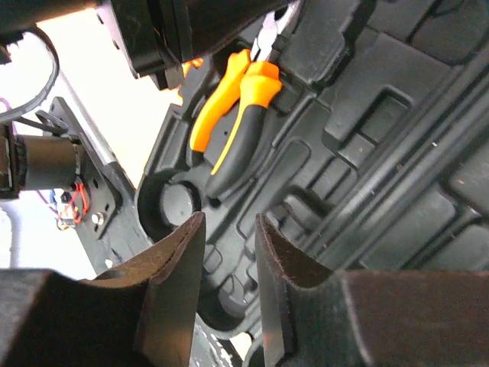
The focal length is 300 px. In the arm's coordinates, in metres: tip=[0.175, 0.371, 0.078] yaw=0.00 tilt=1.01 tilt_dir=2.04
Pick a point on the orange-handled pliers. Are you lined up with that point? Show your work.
Orange-handled pliers: pixel (233, 99)
Going straight down, the gripper lands at: (271, 213)
Offset right in the picture ≈ -0.025 m
Offset up in the picture ≈ 0.072 m
Picture right, in the arm's axes = (cos(yaw), sin(yaw)) = (cos(0.00), sin(0.00)) = (1.000, 0.000)
Picture up, in the arm's axes = (-sin(yaw), cos(yaw)) = (0.000, 1.000)
Move = offset right × picture right + offset up × picture up = -0.025 × (1.000, 0.000) + 0.072 × (0.000, 1.000) = (-0.025, 0.072) m
Target = tip + move = (0.175, 0.371) + (-0.025, 0.072) = (0.150, 0.443) m
Length of the move = √((-0.025)² + 0.072²) = 0.076 m
Lined up (within 0.02 m)? 0.076 ≥ 0.02, so no
